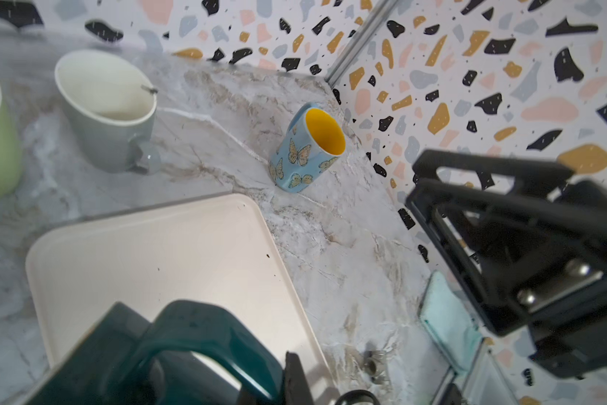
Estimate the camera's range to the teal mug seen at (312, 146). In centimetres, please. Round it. Estimated at 36 cm.
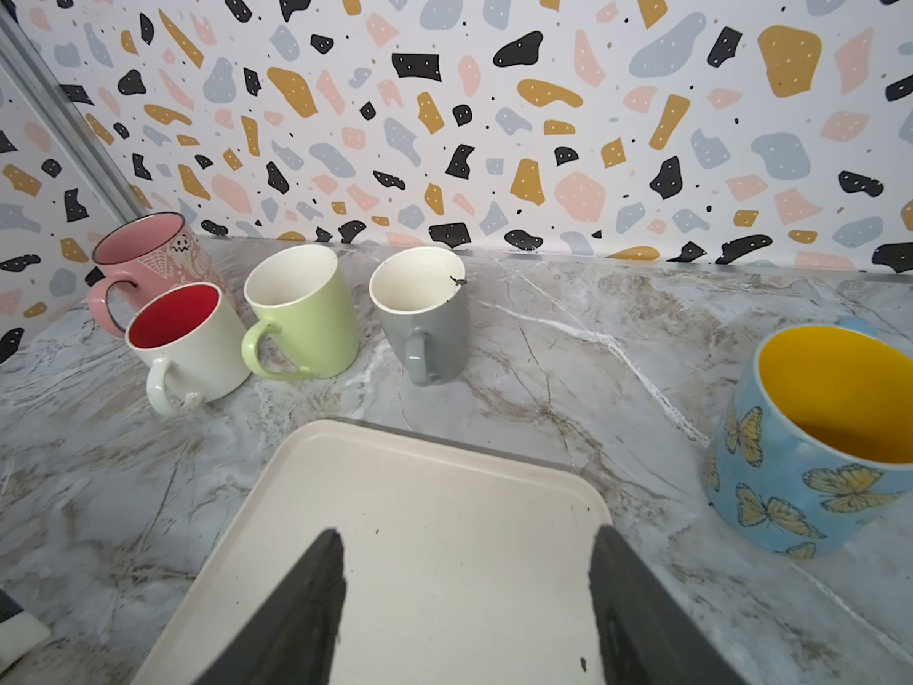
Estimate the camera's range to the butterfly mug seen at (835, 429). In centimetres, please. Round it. Estimated at 26 cm.
